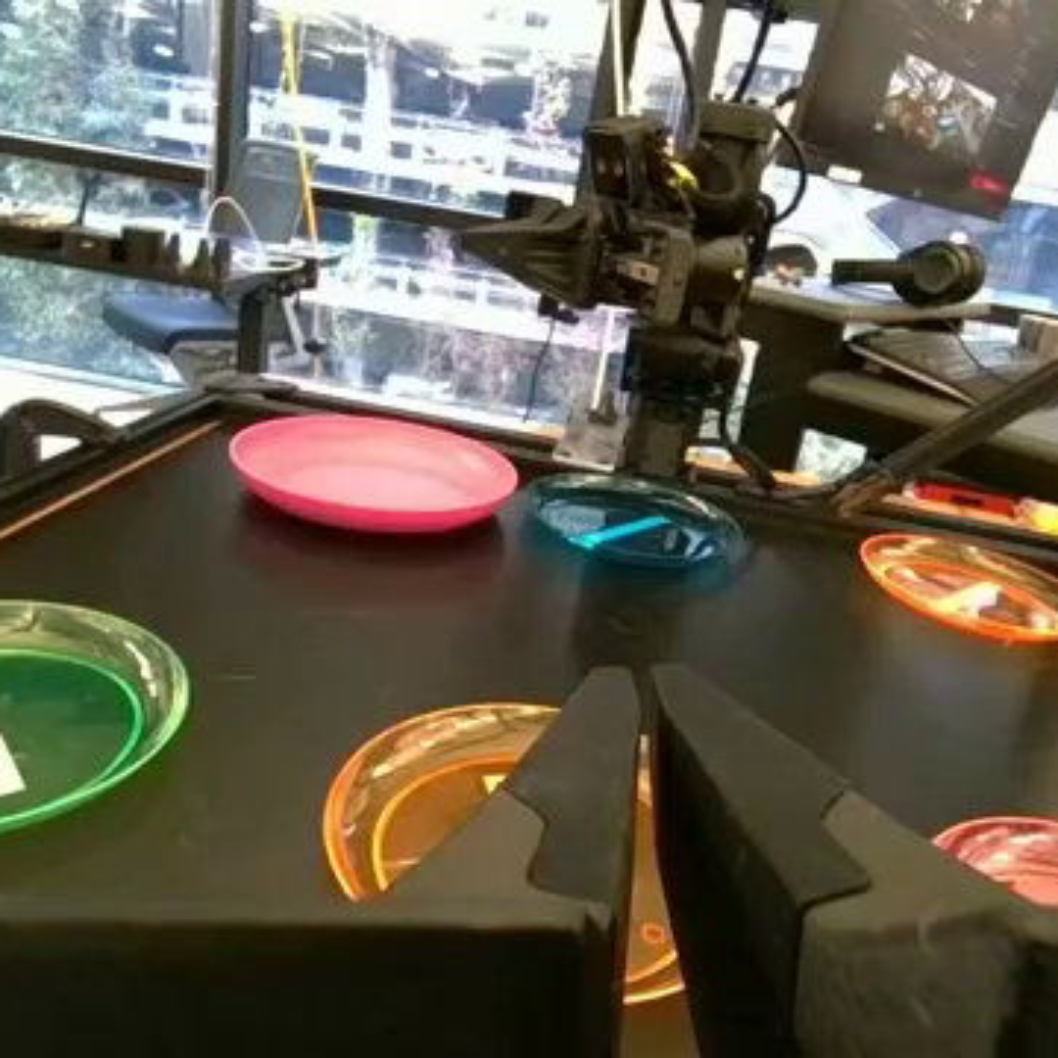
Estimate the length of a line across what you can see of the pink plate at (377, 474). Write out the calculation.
Actual size ~ 18.9 cm
Edge pixels: (235, 463), (516, 486)
Size in pixels = sqrt((516 - 235)**2 + (486 - 463)**2) = 282 px
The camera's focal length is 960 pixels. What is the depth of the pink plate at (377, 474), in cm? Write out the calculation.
Distance = focal length * actual size / size in pixels = 960 * 18.9 / 282 = 64.3 cm
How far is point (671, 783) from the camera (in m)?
0.089
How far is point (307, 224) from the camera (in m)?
2.542
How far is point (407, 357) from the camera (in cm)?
267.8
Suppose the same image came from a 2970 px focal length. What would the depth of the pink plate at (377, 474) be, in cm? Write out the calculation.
Distance = focal length * actual size / size in pixels = 2970 * 18.9 / 282 = 199.1 cm
